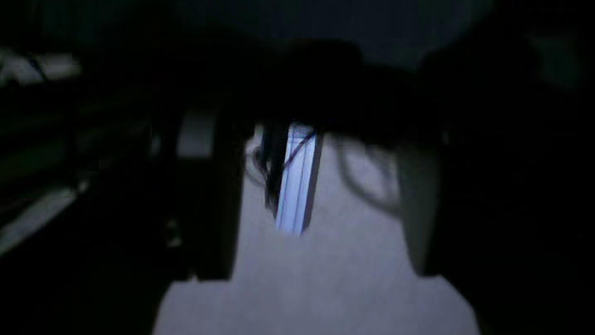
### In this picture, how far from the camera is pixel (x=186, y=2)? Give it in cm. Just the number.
15.0

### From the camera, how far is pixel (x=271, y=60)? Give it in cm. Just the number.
14.8

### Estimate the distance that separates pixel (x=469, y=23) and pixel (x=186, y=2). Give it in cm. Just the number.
9.1

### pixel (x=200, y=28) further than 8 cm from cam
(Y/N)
Y

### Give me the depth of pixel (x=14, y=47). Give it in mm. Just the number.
177

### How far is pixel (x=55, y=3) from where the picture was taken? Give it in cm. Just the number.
16.6

